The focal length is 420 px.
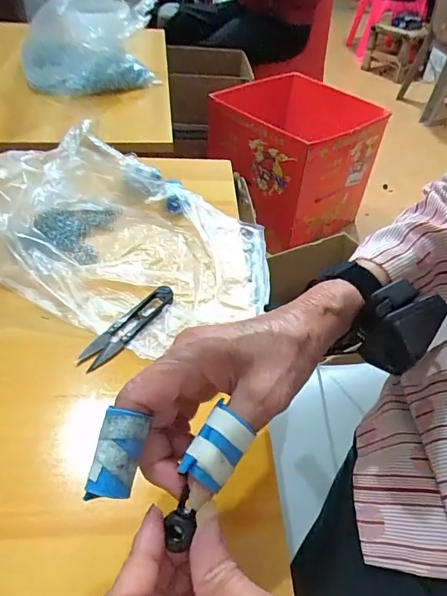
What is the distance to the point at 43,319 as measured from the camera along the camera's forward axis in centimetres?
36.5

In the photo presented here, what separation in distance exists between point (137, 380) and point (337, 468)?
0.915 feet

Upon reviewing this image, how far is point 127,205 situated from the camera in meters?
0.475

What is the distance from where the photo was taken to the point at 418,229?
29.1 centimetres

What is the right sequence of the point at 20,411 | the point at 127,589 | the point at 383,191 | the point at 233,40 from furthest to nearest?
the point at 233,40 → the point at 383,191 → the point at 20,411 → the point at 127,589

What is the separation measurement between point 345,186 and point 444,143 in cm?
106.2

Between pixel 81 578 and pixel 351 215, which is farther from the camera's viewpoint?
pixel 351 215

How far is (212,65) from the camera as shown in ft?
4.162

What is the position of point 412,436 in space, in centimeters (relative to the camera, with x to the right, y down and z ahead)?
(13.6, 10.0, 30.1)

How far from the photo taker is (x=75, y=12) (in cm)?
73.6

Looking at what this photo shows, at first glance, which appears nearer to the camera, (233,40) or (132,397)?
(132,397)

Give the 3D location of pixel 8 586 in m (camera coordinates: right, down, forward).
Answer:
(-0.119, 0.160, 0.234)

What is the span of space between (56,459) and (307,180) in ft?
3.164

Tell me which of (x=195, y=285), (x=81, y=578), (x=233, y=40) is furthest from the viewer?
(x=233, y=40)

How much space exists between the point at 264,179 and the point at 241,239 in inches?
26.92

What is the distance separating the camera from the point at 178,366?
20.3 centimetres

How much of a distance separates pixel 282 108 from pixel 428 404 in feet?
3.906

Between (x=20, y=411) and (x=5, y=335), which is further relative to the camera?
(x=5, y=335)

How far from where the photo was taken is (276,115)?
1.290 metres

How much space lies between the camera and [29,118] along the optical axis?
2.093ft

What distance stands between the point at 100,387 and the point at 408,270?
0.784ft

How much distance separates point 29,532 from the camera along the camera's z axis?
25.3 centimetres

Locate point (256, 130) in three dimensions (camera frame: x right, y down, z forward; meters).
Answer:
(0.080, -0.410, 1.028)
